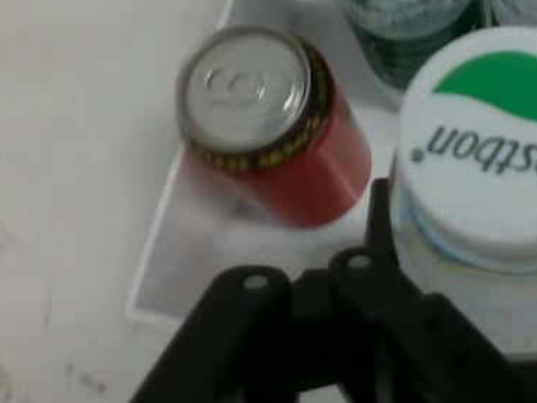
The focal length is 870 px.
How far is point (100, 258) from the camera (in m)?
0.444
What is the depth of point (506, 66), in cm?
15.2
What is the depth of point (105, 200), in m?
0.455
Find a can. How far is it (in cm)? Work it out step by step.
Pixel: (264, 115)
Endpoints: (223, 179), (330, 72)
Apparent size = sqrt((330 - 223)^2 + (179 - 72)^2) = 151 px
Real size ≈ 5.9 cm
Distance from the camera = focal length * real size / apparent size = 870 * 5.9 / 151 = 34.0 cm
